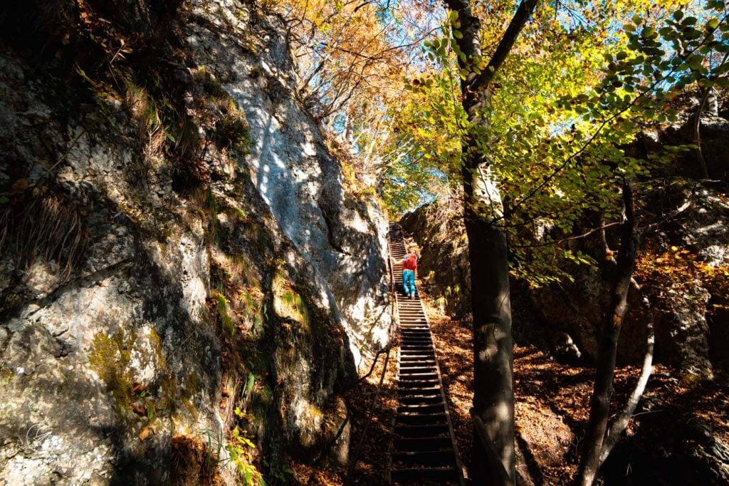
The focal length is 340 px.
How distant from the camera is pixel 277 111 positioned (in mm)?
10852

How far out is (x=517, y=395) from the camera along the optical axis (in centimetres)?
1007

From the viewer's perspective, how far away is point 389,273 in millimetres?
17344

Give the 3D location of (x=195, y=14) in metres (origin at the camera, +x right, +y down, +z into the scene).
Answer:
(-4.77, -6.44, 9.73)

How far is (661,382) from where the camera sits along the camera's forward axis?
8.59 m

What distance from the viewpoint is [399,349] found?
1206 cm

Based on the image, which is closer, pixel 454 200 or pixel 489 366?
pixel 489 366

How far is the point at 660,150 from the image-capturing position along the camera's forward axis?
37.3ft

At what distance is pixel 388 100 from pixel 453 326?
11924 mm

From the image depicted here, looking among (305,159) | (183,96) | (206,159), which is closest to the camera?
(183,96)

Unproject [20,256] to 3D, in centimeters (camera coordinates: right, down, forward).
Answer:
(-256, 10, 256)

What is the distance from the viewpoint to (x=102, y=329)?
2.97 metres

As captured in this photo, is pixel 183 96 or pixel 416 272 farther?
pixel 416 272

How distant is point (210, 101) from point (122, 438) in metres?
6.84

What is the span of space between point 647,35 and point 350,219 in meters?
10.5

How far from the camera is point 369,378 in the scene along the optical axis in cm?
958

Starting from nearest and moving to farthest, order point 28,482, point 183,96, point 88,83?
1. point 28,482
2. point 88,83
3. point 183,96

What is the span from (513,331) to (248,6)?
15290mm

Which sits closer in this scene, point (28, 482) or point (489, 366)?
point (28, 482)

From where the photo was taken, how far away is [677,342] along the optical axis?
9.00m

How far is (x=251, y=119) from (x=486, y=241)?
26.1ft

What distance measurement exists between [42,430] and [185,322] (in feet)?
5.59

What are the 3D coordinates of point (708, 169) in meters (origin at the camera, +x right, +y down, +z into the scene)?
(10.30, -2.18, 10.32)
